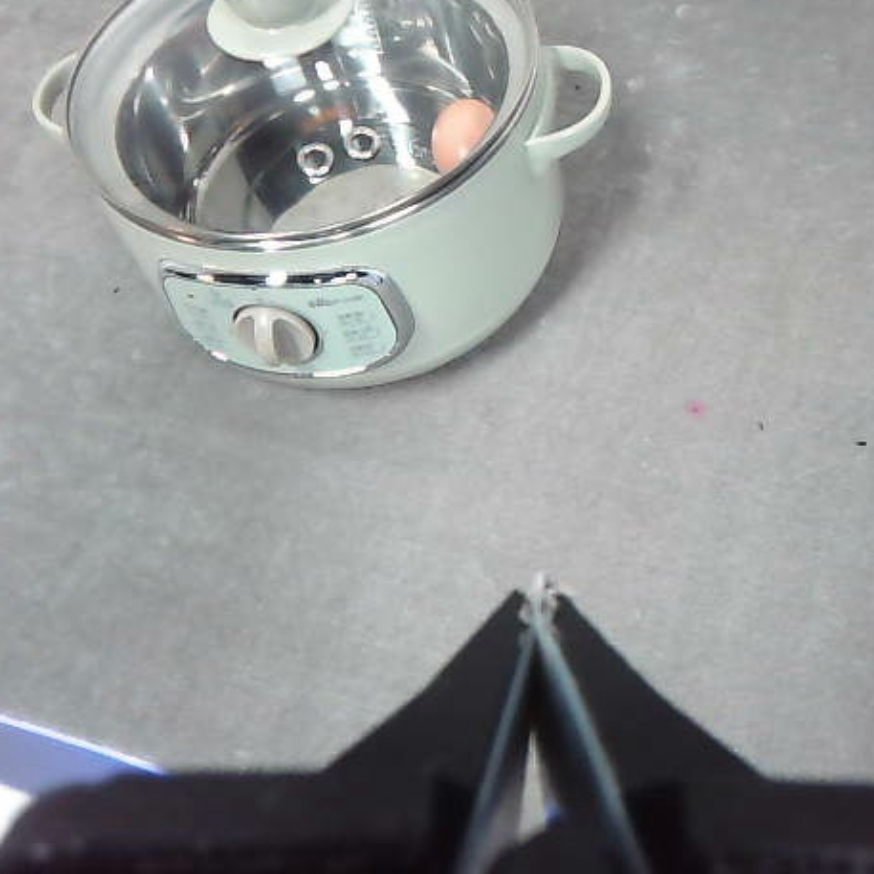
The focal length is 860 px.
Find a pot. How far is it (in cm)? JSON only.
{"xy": [324, 163], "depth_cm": 54.0}
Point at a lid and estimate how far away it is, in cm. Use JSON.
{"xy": [243, 115], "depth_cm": 49.8}
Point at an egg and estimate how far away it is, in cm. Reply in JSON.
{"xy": [463, 121], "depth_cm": 49.1}
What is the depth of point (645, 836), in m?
0.069
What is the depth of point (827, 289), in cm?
50.7
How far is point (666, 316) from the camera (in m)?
0.508
